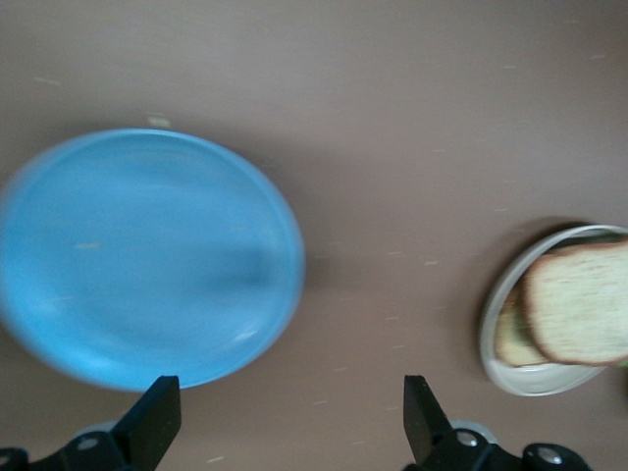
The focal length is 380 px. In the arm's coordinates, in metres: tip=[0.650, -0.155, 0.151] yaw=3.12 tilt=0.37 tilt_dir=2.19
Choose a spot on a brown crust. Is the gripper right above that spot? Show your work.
Brown crust: pixel (587, 247)
Going straight down, the gripper lands at: (260, 252)
Error right in the picture ≈ 0.314 m
Error up in the picture ≈ -0.029 m
Picture right, in the arm's axes = (cos(yaw), sin(yaw)) = (cos(3.12), sin(3.12)) = (-1.000, 0.022)
Picture up, in the arm's axes = (-sin(yaw), cos(yaw)) = (-0.022, -1.000)
Move = error right · picture right + error up · picture up = 0.314 · (-1.000, 0.022) + (-0.029) · (-0.022, -1.000) = (-0.313, 0.036) m
Goal = tip + move = (0.650, -0.155) + (-0.313, 0.036) = (0.337, -0.119) m
Length of the move = √((-0.313)² + 0.036²) = 0.315 m
Lined up (within 0.02 m)? 0.315 ≥ 0.02, so no
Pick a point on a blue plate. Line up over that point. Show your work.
Blue plate: pixel (151, 249)
Going straight down, the gripper lands at: (260, 252)
Error right in the picture ≈ -0.079 m
Error up in the picture ≈ 0.010 m
Picture right, in the arm's axes = (cos(yaw), sin(yaw)) = (cos(3.12), sin(3.12)) = (-1.000, 0.022)
Picture up, in the arm's axes = (-sin(yaw), cos(yaw)) = (-0.022, -1.000)
Move = error right · picture right + error up · picture up = -0.079 · (-1.000, 0.022) + 0.010 · (-0.022, -1.000) = (0.079, -0.012) m
Goal = tip + move = (0.650, -0.155) + (0.079, -0.012) = (0.729, -0.167) m
Length of the move = √(0.079² + (-0.012)²) = 0.080 m
Lined up before moving (within 0.02 m)? 0.080 ≥ 0.02, so no
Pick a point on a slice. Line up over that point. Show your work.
Slice: pixel (576, 285)
Going straight down, the gripper lands at: (260, 252)
Error right in the picture ≈ 0.298 m
Error up in the picture ≈ -0.063 m
Picture right, in the arm's axes = (cos(yaw), sin(yaw)) = (cos(3.12), sin(3.12)) = (-1.000, 0.022)
Picture up, in the arm's axes = (-sin(yaw), cos(yaw)) = (-0.022, -1.000)
Move = error right · picture right + error up · picture up = 0.298 · (-1.000, 0.022) + (-0.063) · (-0.022, -1.000) = (-0.297, 0.070) m
Goal = tip + move = (0.650, -0.155) + (-0.297, 0.070) = (0.353, -0.085) m
Length of the move = √((-0.297)² + 0.070²) = 0.305 m
Lined up before moving (within 0.02 m)? 0.305 ≥ 0.02, so no
